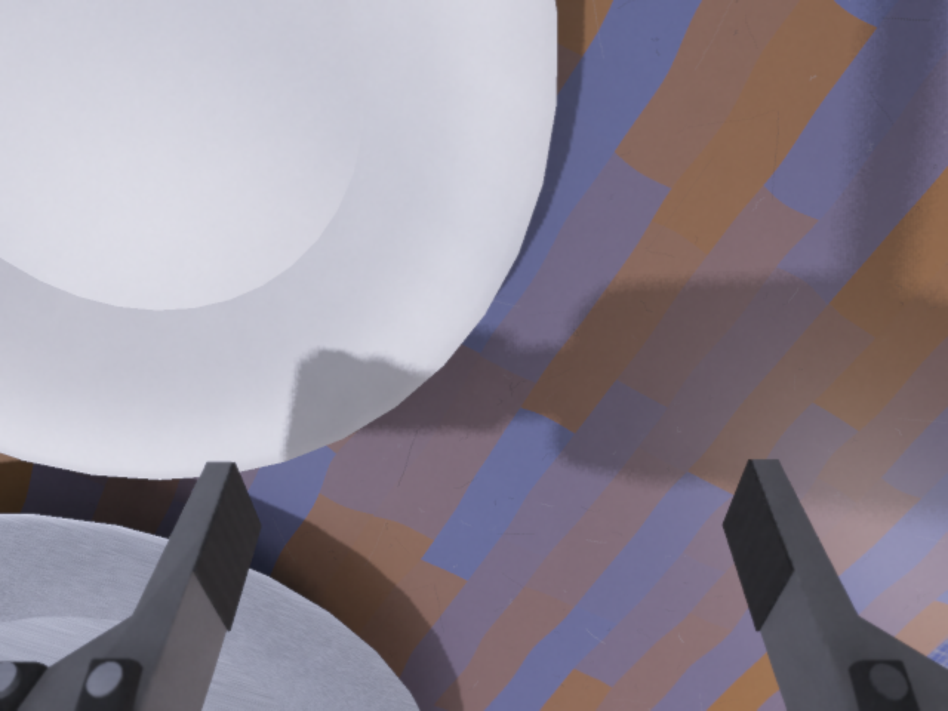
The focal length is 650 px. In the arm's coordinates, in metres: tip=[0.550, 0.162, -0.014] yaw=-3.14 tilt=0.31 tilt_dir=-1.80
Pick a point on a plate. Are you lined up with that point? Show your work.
Plate: pixel (252, 217)
Where the gripper would land: (475, 384)
Error right in the image ≈ -0.050 m
Error up in the image ≈ 0.046 m
Image right, in the arm's axes = (cos(yaw), sin(yaw)) = (cos(-3.14), sin(-3.14)) = (-1.000, -0.002)
Image up, in the arm's axes = (-sin(yaw), cos(yaw)) = (0.002, -1.000)
Move = error right · image right + error up · image up = -0.050 · (-1.000, -0.002) + 0.046 · (0.002, -1.000) = (0.050, -0.046) m
Target = tip + move = (0.550, 0.162) + (0.050, -0.046) = (0.600, 0.116) m
Length of the move = √(0.050² + (-0.046)²) = 0.068 m
Lined up (within 0.02 m)? 0.068 ≥ 0.02, so no
